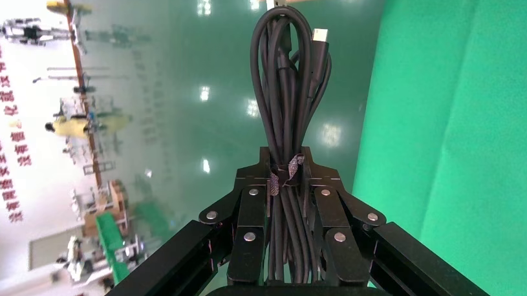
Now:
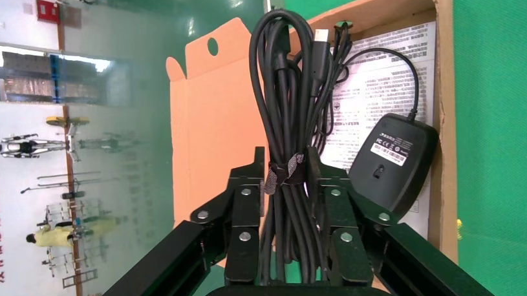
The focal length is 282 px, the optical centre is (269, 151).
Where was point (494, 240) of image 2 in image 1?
out of view
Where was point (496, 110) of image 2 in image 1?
out of view
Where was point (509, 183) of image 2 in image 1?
out of view
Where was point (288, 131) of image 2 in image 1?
moved
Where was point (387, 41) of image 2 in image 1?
out of view
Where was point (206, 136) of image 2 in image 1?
out of view
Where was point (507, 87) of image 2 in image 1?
out of view
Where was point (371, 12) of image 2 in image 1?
out of view
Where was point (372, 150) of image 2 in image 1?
out of view
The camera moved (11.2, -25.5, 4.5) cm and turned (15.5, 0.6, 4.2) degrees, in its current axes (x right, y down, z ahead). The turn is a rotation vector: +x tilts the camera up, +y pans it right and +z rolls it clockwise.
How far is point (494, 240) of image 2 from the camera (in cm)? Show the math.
In image 1: out of view, so can't triangulate
Depth ≈ 20.6 cm
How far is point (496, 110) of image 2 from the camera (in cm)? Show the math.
In image 1: out of view, so can't triangulate
Depth ≈ 19.7 cm
